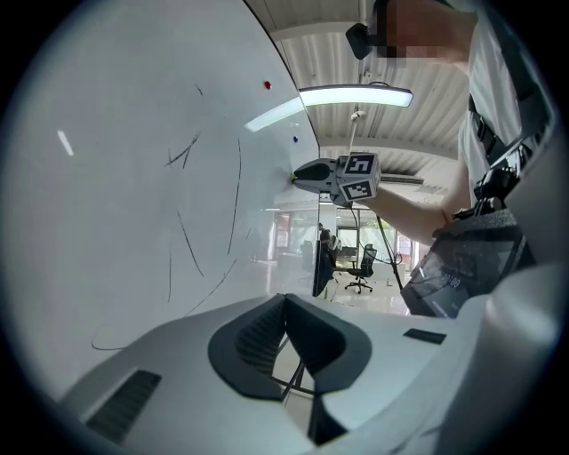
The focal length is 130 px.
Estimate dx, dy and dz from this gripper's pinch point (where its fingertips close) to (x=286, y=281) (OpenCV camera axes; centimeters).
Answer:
(-0.3, 9.3, 22.6)

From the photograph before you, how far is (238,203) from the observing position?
0.175 metres

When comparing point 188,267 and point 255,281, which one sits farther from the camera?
point 255,281

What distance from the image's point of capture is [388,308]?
7.427 feet

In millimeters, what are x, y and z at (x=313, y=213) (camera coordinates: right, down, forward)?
(130, -55, 600)

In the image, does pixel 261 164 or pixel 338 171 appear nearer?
pixel 261 164

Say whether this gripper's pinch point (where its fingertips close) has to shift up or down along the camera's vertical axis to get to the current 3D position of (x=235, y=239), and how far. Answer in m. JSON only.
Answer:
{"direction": "up", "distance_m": 0.035}

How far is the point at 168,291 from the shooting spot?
0.290 ft

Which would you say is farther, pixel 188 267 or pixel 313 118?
pixel 313 118

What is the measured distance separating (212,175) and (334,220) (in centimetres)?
507.4

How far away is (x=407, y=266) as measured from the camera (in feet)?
11.921

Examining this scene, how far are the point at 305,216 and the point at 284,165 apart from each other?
0.721ft

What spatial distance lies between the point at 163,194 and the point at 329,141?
2675mm

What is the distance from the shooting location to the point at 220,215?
14.6 centimetres

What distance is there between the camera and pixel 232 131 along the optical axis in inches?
5.97

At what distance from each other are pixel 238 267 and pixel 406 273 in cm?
581.0

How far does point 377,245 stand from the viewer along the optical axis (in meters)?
4.206

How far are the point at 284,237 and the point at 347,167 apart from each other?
0.212m

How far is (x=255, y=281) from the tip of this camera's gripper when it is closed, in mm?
123

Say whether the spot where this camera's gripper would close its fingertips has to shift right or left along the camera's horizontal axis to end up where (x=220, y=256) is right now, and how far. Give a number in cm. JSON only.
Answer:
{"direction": "left", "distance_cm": 8.4}

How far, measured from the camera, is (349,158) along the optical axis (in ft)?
0.850

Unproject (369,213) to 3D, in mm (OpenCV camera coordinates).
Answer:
(3032, -436, 4334)

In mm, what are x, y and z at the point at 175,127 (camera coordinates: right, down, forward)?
(-100, -90, 85)

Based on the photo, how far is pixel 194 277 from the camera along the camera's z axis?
0.374ft

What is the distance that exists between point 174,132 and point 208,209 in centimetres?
8.3

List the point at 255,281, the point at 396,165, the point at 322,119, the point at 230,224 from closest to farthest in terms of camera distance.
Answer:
the point at 230,224 → the point at 255,281 → the point at 322,119 → the point at 396,165

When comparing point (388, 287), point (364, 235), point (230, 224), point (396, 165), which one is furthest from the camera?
point (364, 235)
